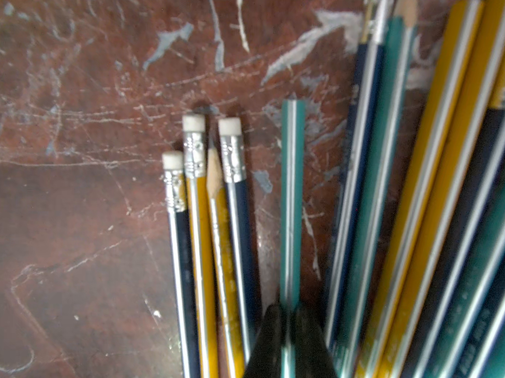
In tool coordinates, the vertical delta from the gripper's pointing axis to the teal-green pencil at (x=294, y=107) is 2.8 in up.
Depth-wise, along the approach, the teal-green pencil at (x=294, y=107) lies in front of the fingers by 0.5 in.
